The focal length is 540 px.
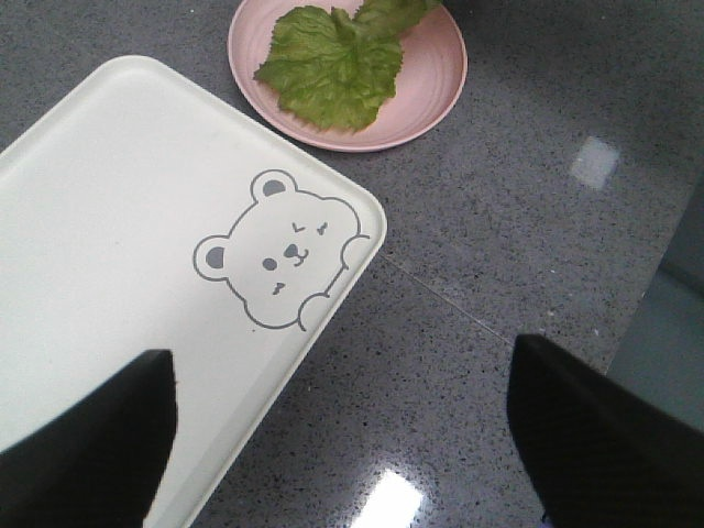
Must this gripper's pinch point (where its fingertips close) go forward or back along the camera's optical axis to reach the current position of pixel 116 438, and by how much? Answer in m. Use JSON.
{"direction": "back", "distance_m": 0.029}

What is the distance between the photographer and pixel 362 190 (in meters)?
0.41

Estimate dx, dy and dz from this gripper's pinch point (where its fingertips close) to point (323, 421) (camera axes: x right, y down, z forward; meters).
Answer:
(-0.009, 0.090, 0.239)

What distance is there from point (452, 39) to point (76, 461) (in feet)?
1.55

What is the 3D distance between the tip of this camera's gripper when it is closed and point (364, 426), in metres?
0.26

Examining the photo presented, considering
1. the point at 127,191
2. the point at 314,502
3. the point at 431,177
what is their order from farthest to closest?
the point at 431,177
the point at 127,191
the point at 314,502

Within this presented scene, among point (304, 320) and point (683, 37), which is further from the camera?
point (683, 37)

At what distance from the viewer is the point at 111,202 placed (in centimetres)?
40.3

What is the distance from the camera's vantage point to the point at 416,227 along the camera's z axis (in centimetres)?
42.2

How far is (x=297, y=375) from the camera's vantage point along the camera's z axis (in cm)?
37.0

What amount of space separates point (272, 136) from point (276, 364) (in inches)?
6.98

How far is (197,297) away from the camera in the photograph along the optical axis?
382 mm

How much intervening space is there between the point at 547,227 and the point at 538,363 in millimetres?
353

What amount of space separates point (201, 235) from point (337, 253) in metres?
0.10

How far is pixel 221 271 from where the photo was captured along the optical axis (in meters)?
0.39

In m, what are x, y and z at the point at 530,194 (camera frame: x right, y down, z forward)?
(0.157, -0.038, 0.442)

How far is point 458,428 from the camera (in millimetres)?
365

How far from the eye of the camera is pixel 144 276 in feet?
1.26

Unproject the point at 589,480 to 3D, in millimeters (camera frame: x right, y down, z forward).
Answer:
(41, 39, 89)

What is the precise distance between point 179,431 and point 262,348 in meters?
0.07

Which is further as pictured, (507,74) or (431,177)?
(507,74)

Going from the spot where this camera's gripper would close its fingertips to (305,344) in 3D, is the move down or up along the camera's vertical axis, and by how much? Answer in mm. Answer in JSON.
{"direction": "down", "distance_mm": 42}

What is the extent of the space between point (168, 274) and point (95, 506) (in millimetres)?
315

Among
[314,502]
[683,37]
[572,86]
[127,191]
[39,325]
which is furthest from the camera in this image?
[683,37]

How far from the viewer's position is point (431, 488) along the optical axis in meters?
0.35

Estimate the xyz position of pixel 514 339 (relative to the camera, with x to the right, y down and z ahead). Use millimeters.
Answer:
(128, 71, 393)

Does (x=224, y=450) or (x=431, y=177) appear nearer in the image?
(x=224, y=450)
